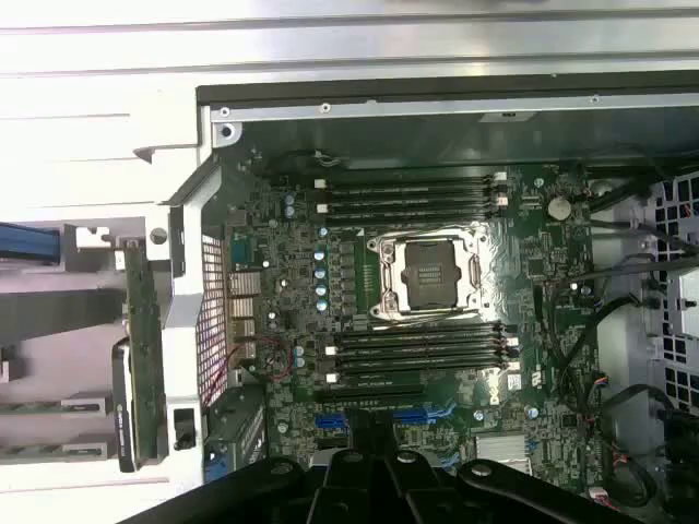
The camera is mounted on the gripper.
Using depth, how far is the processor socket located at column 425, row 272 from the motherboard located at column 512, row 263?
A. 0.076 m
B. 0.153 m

A.

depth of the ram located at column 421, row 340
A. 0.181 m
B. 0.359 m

B.

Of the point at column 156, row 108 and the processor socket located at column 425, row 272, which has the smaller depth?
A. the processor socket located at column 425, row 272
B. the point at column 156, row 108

B.

